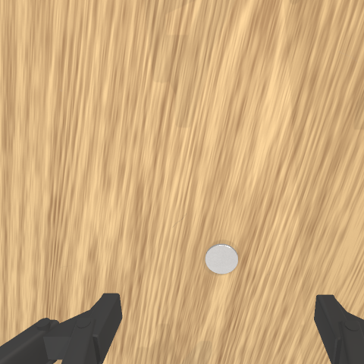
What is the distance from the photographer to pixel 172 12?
0.481 feet

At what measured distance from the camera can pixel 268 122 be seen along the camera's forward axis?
0.507ft

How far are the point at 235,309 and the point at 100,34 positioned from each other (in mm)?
176

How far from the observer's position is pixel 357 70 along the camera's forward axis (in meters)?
0.141

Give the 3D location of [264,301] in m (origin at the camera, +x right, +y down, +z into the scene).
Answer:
(0.053, 0.076, 0.187)

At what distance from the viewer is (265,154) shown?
0.524 feet

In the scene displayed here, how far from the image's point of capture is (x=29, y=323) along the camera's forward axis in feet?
0.715

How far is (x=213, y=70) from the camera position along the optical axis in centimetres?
15.1

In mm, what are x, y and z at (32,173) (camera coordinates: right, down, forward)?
(-84, -5, 183)

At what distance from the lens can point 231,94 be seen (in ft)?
0.503

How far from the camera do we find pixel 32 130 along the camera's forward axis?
0.175 metres

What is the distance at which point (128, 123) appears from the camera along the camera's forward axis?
166 millimetres

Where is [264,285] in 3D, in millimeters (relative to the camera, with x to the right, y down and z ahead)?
(52, 64, 184)
